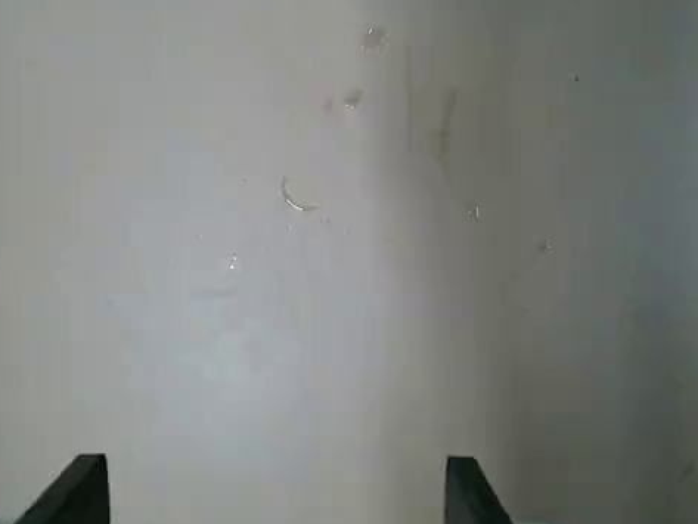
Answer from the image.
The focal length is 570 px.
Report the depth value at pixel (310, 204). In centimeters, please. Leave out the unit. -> 52.7
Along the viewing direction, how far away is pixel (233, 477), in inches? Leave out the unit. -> 22.7
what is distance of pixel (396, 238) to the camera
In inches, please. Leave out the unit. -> 21.0
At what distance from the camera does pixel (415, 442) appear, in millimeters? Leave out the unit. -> 570
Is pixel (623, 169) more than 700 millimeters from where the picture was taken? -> no
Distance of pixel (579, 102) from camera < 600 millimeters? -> yes
